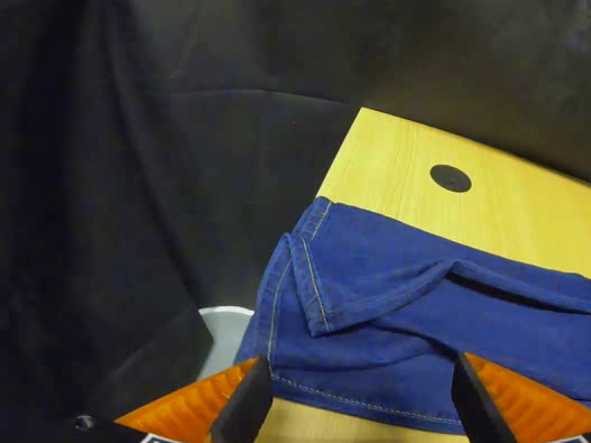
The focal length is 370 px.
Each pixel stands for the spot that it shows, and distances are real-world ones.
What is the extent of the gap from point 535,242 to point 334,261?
0.249 m

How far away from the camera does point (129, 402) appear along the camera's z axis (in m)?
0.638

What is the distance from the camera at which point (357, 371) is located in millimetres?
223

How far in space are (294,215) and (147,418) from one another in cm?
64.2

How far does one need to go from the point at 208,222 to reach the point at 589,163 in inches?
27.87

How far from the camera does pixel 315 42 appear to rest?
0.454 m

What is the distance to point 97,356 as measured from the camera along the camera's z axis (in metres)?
0.570

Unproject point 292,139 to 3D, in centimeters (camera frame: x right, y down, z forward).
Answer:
(-0.9, -15.6, 59.5)

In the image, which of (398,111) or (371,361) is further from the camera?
(398,111)

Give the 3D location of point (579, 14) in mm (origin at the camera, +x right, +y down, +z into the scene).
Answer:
(325, -295, 261)

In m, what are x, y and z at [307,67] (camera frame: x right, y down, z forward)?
(0.009, -0.259, 0.492)

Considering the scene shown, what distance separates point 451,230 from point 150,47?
0.494 m

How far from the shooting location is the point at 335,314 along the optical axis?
237mm

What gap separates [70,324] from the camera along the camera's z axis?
19.98 inches

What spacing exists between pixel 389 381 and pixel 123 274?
0.552 meters

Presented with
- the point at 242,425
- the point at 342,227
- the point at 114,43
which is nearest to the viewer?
the point at 242,425

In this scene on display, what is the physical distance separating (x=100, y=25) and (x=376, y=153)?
1.462ft

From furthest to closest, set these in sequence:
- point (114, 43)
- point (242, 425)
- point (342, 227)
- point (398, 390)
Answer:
point (114, 43), point (342, 227), point (398, 390), point (242, 425)

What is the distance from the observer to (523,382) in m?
0.097

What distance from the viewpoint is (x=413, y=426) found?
0.190 metres

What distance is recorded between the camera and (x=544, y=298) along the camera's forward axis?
0.838 feet

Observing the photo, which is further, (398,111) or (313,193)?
(313,193)

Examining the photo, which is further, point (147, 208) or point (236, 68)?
point (147, 208)
